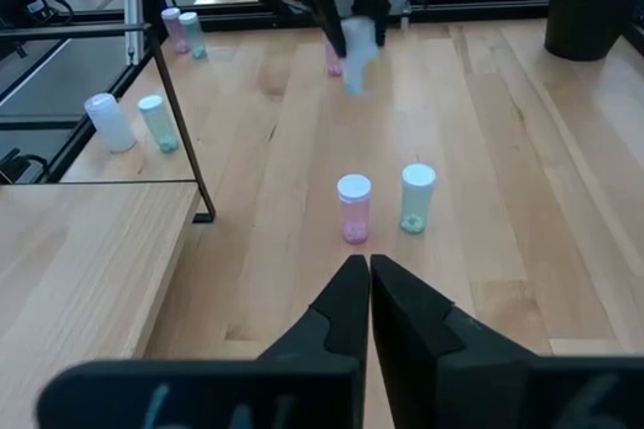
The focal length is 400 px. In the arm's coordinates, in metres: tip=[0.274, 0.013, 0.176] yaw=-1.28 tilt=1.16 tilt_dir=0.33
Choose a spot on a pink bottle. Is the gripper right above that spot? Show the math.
Pink bottle: pixel (354, 186)
Spot straight below the gripper: below the image
Error right in the image ≈ -0.003 m
Error up in the image ≈ 0.172 m
Image right, in the arm's axes = (cos(yaw), sin(yaw)) = (cos(-1.28), sin(-1.28)) = (0.287, -0.958)
Image up, in the arm's axes = (-sin(yaw), cos(yaw)) = (0.958, 0.287)
Move = error right · image right + error up · image up = -0.003 · (0.287, -0.958) + 0.172 · (0.958, 0.287) = (0.164, 0.052) m
Target = tip + move = (0.274, 0.013) + (0.164, 0.052) = (0.438, 0.065) m
Length of the move = √(0.164² + 0.052²) = 0.172 m
Lined up (within 0.02 m)? 0.172 ≥ 0.02, so no
